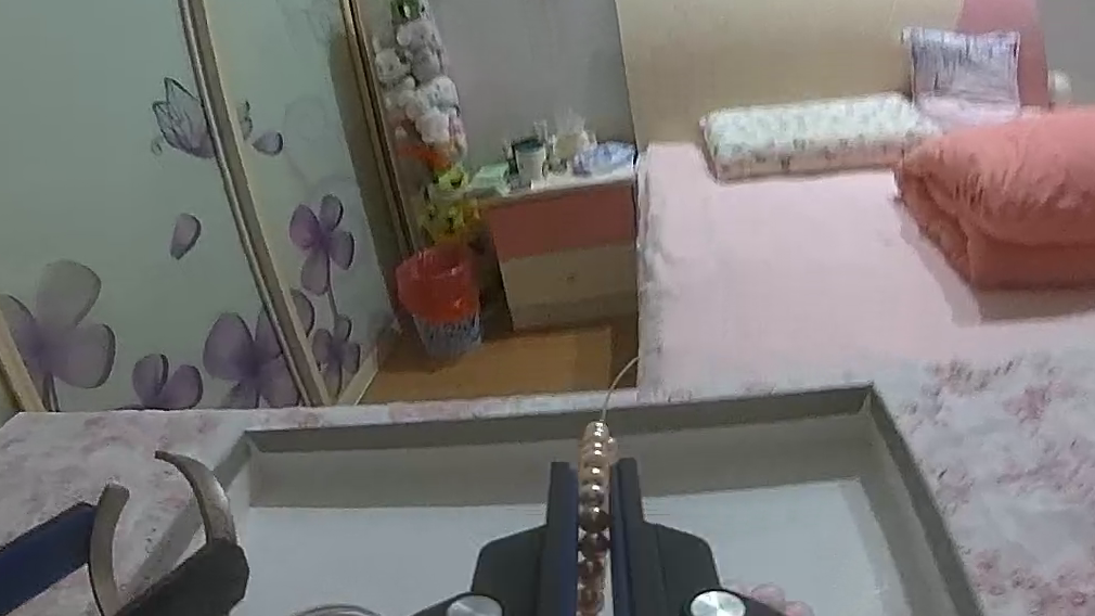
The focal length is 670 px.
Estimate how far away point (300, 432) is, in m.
0.328
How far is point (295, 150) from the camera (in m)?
1.686
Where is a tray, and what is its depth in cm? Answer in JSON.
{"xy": [809, 500], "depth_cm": 27.3}
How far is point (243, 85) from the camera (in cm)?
143.9
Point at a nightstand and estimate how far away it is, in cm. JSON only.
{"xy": [562, 235], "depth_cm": 200.0}
